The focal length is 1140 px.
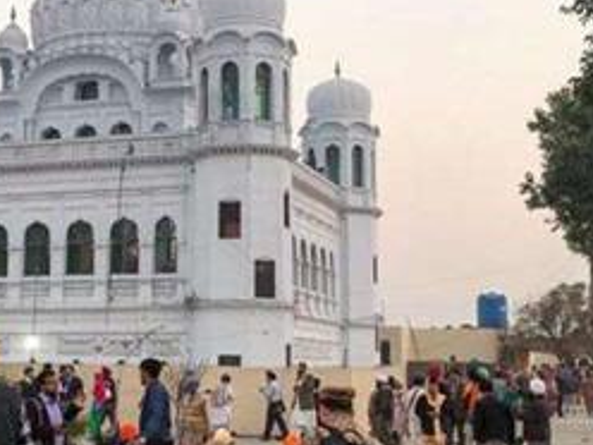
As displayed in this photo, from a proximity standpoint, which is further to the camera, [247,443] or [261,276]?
[261,276]

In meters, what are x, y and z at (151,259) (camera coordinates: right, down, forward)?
(-5.21, 1.33, 40.67)

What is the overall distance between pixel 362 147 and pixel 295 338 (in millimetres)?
13664

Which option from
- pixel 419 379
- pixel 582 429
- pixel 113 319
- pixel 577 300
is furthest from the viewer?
pixel 577 300

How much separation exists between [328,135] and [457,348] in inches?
872

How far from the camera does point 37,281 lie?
41.6m

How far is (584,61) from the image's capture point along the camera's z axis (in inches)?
752

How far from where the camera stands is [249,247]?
3917cm

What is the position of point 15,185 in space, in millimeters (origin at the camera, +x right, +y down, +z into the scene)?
(-10651, -1414, 42510)

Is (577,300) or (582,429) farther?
(577,300)

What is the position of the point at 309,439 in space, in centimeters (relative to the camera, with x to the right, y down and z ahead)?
(6, 106, 558)

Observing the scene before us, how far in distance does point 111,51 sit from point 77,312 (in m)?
13.4

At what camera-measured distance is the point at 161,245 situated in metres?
41.0

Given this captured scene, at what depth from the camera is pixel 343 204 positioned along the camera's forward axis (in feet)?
168

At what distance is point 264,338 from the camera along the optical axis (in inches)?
1535

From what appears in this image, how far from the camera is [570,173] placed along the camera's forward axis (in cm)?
3697

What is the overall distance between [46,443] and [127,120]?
39375 millimetres

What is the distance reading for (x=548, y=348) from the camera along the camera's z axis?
66.0 meters

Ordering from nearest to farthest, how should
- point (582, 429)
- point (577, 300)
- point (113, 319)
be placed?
point (582, 429)
point (113, 319)
point (577, 300)

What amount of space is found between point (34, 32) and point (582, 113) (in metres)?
26.9

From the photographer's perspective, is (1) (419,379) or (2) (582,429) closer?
(1) (419,379)

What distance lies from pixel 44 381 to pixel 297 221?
106ft

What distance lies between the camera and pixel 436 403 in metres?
19.2
